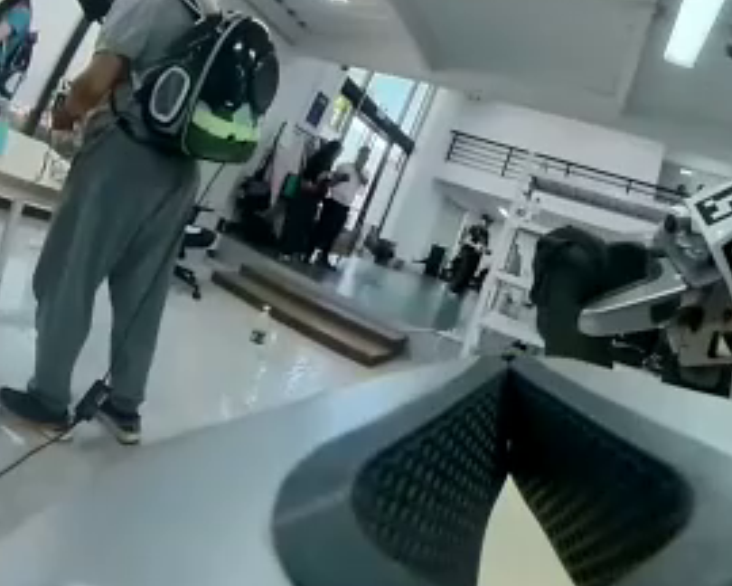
How far is the surface at <559, 80> away from the case located at <578, 280>? (Unit: feet) 12.0 feet
i need the depth for the surface at <272, 6>
(Unit: feet) 12.7 feet
Where along the depth axis is the case located at <578, 280>, counting from the camera? (Unit: feet) 1.0 feet
